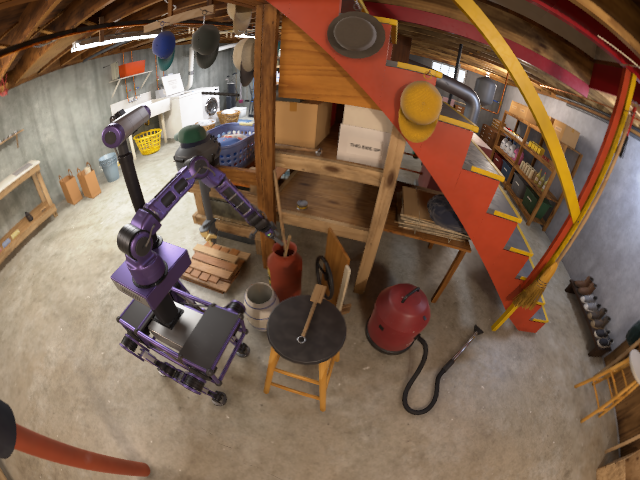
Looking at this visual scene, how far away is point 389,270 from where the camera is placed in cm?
212.0

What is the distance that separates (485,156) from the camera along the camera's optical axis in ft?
4.132

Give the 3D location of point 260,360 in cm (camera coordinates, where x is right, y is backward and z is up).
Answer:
(-36.7, -143.3, -74.3)

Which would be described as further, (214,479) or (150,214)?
(214,479)

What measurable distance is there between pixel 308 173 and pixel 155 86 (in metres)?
4.464

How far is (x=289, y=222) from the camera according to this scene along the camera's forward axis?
1.708m

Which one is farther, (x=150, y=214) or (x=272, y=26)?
(x=272, y=26)

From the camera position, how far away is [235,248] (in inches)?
85.51

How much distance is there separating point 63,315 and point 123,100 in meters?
3.944

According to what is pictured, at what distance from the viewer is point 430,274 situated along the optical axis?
211.5 centimetres

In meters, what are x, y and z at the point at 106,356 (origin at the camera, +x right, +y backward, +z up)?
(-1.487, -1.213, -0.811)

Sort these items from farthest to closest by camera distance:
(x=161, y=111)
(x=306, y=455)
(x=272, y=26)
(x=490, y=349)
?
1. (x=161, y=111)
2. (x=490, y=349)
3. (x=306, y=455)
4. (x=272, y=26)

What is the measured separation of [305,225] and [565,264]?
351.1 cm

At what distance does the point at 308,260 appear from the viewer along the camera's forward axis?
7.016 ft

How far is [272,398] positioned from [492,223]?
1.587 meters

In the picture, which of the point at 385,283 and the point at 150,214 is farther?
the point at 385,283

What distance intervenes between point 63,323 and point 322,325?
2.183 meters

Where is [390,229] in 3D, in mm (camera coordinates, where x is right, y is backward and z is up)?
(439, -1555, 65)

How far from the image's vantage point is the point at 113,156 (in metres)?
2.846

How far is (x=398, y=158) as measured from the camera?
1202 mm

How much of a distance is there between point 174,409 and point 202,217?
4.904ft

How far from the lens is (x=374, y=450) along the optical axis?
1042 mm

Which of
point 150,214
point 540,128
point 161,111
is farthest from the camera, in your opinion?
point 161,111
